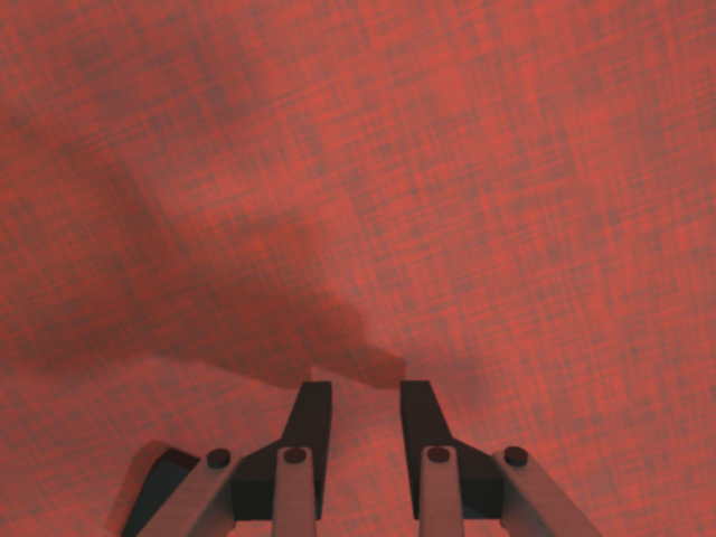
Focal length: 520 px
Question: Between the spot at pixel 238,161 and the plug near 159,488, which is further from where the shot was taken?
A) the plug near 159,488
B) the spot at pixel 238,161
Answer: A) the plug near 159,488

Question: I'm wondering how far the spot at pixel 356,435 is from the plug near 159,488.
A) 32.3 cm
B) 10.3 cm
C) 5.8 cm
D) 18.2 cm
Answer: C) 5.8 cm

Question: What distance is the spot at pixel 263,284 from the camera at?
A) 7.4 cm
B) 13.8 cm
Answer: B) 13.8 cm

Question: How far is the spot at pixel 133,220 from where the picture was taken?
A) 6.4 cm
B) 13.3 cm
Answer: B) 13.3 cm

Question: Estimate the camera's range to the spot at pixel 518,320.
A) 14.0 cm
B) 30.5 cm
C) 66.5 cm
Answer: A) 14.0 cm

Question: Which lies at the greater depth: the spot at pixel 403,534 or the spot at pixel 197,242?
A) the spot at pixel 403,534
B) the spot at pixel 197,242
Answer: A) the spot at pixel 403,534

Question: Tell me the distance from the camera to the spot at pixel 356,435.
A) 22.3 cm
B) 48.3 cm
C) 15.1 cm
D) 32.8 cm
Answer: C) 15.1 cm

